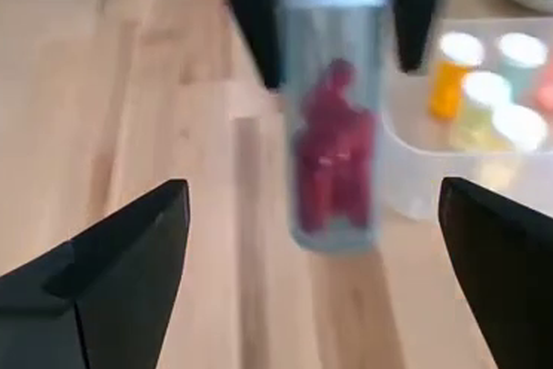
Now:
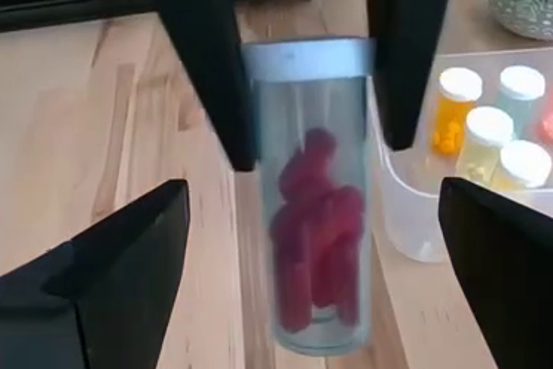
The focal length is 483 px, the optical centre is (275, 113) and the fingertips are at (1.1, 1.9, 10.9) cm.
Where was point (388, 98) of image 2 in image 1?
[403, 32]
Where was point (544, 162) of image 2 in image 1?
[538, 128]
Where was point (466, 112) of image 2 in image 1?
[464, 76]
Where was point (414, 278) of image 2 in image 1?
[404, 234]
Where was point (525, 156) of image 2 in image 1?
[520, 121]
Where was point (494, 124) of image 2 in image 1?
[491, 89]
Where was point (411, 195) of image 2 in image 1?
[407, 152]
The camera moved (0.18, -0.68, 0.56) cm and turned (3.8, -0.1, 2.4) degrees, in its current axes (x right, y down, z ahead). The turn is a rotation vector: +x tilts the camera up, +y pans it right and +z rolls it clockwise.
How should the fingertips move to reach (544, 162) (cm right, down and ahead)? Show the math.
In image 1: (538, 128)
Lens distortion: small
Corrected for the turn = (538, 128) rotated by (-3.8, 0.1, -2.4) degrees = (541, 149)
Disparity in y = 149 - 162 = -13 px
Pixels from centre = 149 - 113 = 36 px
Depth = (focal length × move down - pixels from centre × move ahead) / disparity = (483 × (-0.68) - 36 × 0.56) / (-13) = (-328.44 - 20.16) / (-13) = -348.6 / (-13) = 26.8 cm
Right of the camera ≈ 15.1 cm
Down from the camera ≈ 2.8 cm
Offset = (right, down, depth) - fingertips = (15.1, 2.8, 26.8) - (1.1, 1.9, 10.9) = (14.0, 0.9, 15.9) cm
Would closing now pinch that exact spot? no
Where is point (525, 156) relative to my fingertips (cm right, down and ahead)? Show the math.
In image 1: (520, 121)
Lens distortion: small, but the parallax is too slight for a reliable depth
Estimated depth ≈ 26.4 cm
Right of the camera = (x - centre x) × depth / focal length = (525 - 275) × 26.4 / 483 = 13.7 cm
Down from the camera = (y - centre y) × depth / focal length = (156 - 113) × 26.4 / 483 = 2.4 cm
Offset = (right, down, depth) - fingertips = (13.7, 2.4, 26.4) - (1.1, 1.9, 10.9) = (12.6, 0.5, 15.5) cm
Would closing now pinch that exact spot? no
